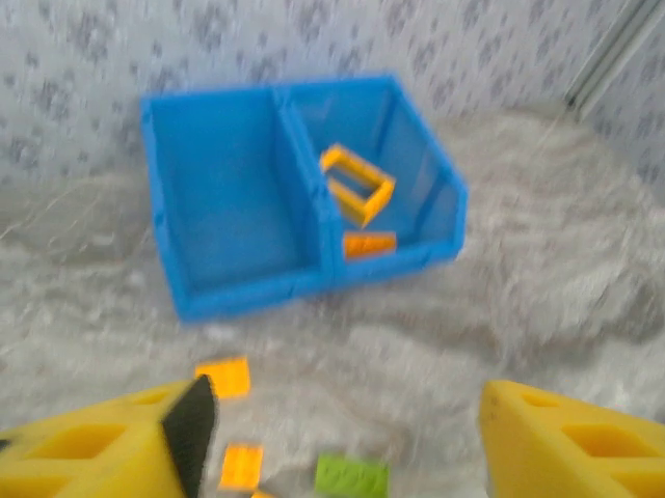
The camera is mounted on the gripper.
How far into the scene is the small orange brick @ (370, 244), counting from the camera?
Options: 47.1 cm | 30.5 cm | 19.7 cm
47.1 cm
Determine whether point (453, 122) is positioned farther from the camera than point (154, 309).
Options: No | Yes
Yes
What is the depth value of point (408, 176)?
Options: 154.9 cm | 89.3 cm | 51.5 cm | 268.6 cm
51.5 cm
